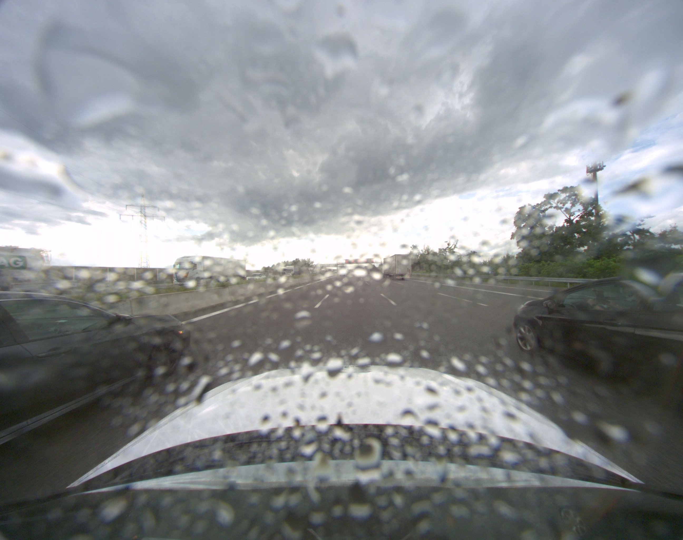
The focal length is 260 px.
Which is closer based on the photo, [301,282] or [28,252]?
[28,252]

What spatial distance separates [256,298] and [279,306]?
13.7ft

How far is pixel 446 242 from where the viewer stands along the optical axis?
6710cm

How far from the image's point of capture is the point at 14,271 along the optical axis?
1865 cm

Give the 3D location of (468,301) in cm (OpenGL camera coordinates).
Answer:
(587, -155, -1227)

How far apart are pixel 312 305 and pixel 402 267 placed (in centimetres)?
2838

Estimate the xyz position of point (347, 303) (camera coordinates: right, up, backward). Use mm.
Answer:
(44, -1645, -12079)

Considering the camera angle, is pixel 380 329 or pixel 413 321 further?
pixel 413 321

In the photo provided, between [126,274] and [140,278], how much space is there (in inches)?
119

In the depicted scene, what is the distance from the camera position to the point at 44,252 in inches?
809

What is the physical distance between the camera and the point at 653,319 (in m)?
2.78

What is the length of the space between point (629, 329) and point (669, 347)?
1.12 ft

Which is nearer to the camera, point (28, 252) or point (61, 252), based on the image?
point (28, 252)

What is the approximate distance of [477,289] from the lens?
62.1 feet

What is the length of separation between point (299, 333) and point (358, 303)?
19.1ft

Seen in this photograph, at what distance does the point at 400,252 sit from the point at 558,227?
22151mm

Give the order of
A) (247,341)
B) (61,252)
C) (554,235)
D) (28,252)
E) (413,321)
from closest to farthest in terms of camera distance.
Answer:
1. (247,341)
2. (413,321)
3. (28,252)
4. (61,252)
5. (554,235)

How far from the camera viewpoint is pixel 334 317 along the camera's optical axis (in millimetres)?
8555

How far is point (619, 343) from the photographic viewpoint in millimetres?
2991

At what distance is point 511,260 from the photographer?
128ft

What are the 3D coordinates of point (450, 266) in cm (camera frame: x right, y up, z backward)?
(2599, 43, -6379)

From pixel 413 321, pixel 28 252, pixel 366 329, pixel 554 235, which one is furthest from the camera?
pixel 554 235

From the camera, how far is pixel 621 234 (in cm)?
2488
